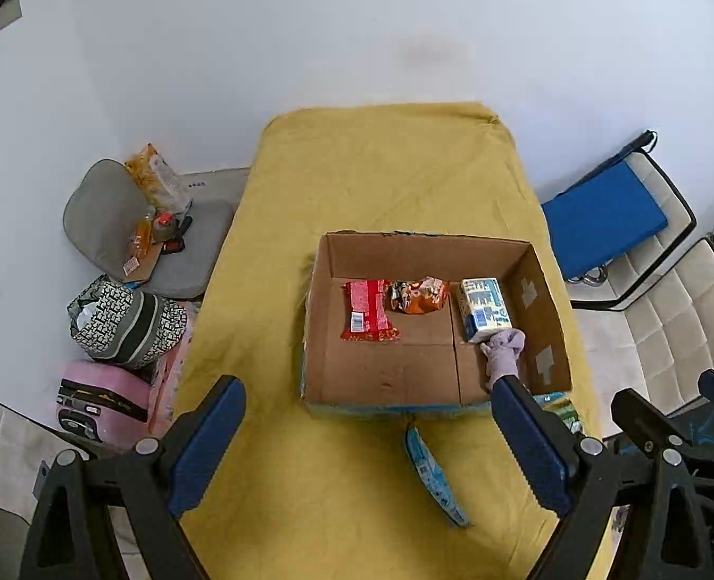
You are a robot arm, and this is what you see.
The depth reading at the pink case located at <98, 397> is 64.1 cm.
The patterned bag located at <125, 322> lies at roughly 73.9 cm from the camera.
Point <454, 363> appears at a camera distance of 46.9 cm.
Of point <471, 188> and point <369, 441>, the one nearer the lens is point <369, 441>.
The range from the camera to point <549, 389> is 37.8 cm.
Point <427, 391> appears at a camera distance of 45.0 cm.
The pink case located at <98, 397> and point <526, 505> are 97.4 cm apart.
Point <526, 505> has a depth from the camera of 33.6 cm.
